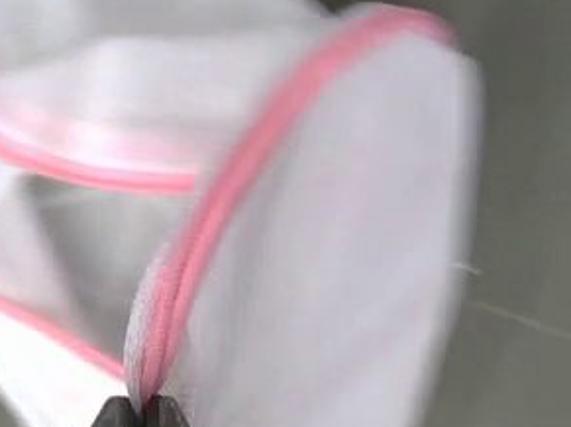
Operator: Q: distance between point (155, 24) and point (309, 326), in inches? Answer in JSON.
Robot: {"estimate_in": 3.9}
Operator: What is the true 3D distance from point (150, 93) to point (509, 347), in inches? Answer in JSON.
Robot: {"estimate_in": 5.7}
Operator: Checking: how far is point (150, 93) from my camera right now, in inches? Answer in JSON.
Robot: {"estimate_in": 9.0}
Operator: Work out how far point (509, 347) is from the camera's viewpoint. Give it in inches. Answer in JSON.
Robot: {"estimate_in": 10.5}
